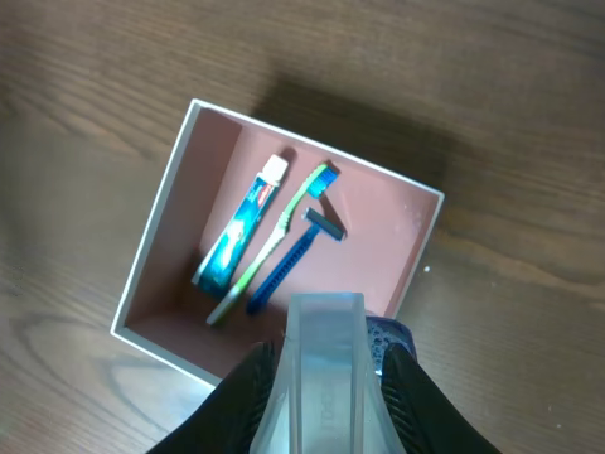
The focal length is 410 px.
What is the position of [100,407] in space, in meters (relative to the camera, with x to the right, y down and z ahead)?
(-0.210, 0.188, 0.437)

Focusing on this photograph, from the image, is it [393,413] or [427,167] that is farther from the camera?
[427,167]

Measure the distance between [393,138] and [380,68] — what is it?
6.2 cm

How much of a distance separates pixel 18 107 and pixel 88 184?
119 mm

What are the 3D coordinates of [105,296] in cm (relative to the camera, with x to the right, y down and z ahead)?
(-20.1, 7.2, 43.1)

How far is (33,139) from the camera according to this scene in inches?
17.55

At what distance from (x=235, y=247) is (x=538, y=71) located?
298 millimetres

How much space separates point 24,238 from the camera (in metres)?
0.453

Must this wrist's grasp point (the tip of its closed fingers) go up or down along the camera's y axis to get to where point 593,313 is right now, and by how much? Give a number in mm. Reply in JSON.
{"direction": "down", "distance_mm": 36}

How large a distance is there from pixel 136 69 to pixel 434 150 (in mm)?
299

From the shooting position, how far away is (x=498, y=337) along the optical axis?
336mm

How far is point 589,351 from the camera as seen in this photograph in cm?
31.8

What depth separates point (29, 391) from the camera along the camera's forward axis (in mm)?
459

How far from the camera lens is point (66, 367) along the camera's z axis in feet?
1.464

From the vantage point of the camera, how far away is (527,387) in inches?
13.04

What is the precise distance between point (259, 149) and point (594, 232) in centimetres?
29.4

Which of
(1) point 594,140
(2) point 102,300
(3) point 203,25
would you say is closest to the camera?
(1) point 594,140

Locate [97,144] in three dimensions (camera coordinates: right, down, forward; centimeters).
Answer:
(-20.7, -8.4, 42.7)

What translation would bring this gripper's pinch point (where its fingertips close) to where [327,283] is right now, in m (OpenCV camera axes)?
(0.017, 0.016, 0.274)

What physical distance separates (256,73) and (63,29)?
0.218 meters

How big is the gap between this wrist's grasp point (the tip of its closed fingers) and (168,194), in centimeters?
24.9

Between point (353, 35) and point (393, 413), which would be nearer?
point (393, 413)

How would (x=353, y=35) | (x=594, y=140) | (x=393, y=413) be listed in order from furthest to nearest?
(x=353, y=35), (x=594, y=140), (x=393, y=413)

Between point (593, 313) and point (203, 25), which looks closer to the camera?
point (593, 313)

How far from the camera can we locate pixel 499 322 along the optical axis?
33.5 cm

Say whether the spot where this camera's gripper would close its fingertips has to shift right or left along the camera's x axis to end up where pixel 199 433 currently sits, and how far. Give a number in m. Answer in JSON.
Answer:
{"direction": "left", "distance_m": 0.020}

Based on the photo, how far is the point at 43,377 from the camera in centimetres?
45.4
